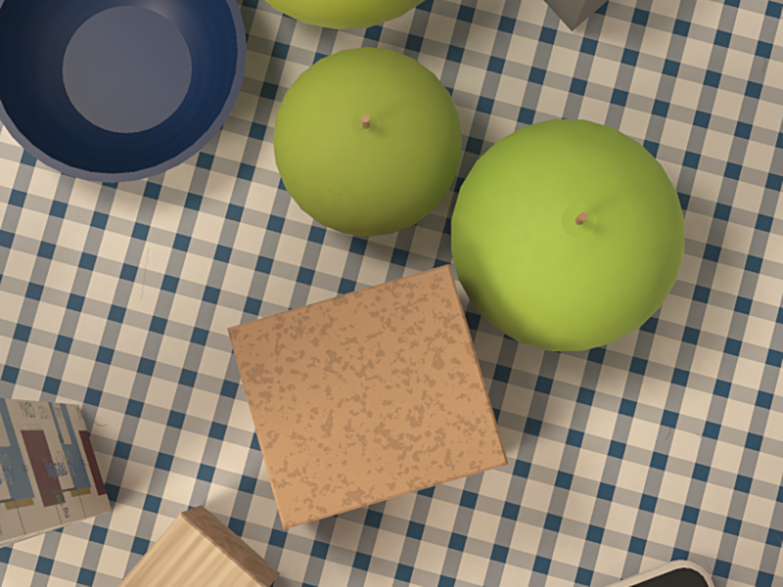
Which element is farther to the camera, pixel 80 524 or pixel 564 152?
pixel 80 524

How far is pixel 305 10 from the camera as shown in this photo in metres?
0.508

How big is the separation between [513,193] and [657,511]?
0.434ft

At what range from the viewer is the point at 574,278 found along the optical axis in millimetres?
480

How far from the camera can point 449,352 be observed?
1.569 feet

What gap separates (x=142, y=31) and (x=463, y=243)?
146 mm

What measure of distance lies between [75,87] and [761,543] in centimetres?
28.8

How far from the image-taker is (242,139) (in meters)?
0.553

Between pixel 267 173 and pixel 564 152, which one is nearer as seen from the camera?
pixel 564 152

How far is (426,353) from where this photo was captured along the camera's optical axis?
0.478 metres

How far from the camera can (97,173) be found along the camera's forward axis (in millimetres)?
522

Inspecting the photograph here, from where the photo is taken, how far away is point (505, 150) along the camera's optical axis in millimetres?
497

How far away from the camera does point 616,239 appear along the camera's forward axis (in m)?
0.479

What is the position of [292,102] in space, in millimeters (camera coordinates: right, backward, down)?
(-32, -507, -62)

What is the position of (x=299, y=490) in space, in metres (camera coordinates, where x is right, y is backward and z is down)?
(-0.028, -0.475, 0.060)

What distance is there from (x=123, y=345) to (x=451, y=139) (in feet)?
0.453
